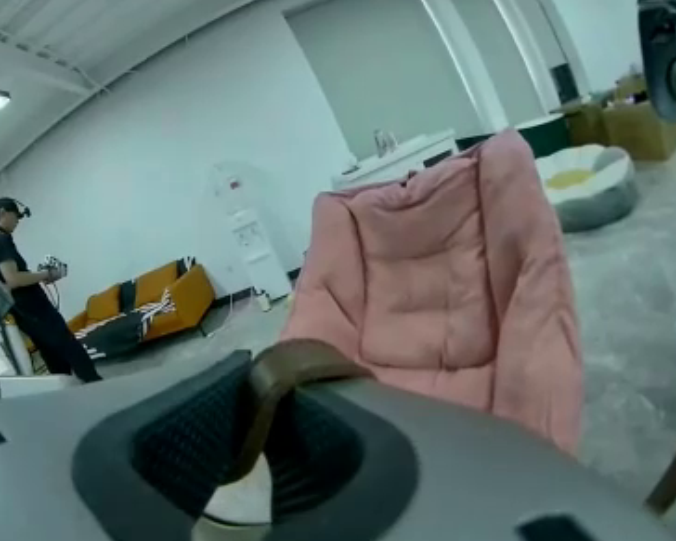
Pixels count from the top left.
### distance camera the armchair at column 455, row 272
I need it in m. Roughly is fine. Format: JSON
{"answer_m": 0.72}

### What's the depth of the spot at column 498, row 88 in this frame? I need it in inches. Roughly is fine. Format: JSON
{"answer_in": 103}

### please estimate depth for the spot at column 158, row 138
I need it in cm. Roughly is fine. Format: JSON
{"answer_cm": 214}

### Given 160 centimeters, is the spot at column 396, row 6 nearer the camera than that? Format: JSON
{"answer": false}

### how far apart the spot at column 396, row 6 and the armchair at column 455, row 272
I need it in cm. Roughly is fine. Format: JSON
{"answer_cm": 312}

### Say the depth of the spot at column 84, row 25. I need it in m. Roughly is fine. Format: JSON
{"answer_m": 1.08}

